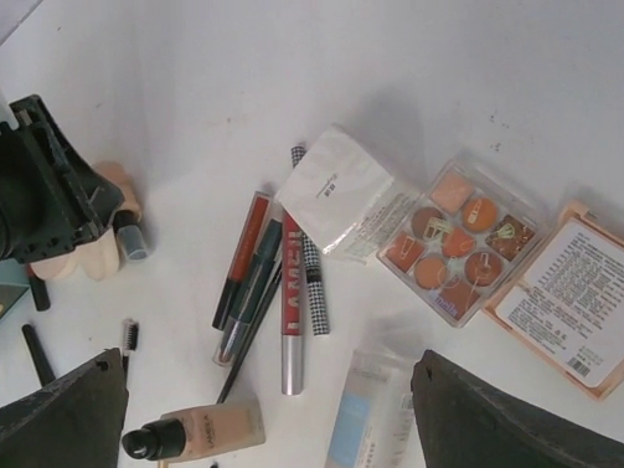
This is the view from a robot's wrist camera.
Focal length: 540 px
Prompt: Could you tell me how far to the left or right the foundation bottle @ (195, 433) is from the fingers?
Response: left: 0.05 m

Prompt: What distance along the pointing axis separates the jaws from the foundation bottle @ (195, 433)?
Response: 0.06 m

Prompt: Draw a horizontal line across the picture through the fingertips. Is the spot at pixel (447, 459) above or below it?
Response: below

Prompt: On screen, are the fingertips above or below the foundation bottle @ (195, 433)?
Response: above

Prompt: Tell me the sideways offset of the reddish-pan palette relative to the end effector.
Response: right: 0.10 m

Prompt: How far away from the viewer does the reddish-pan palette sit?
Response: 0.29 m

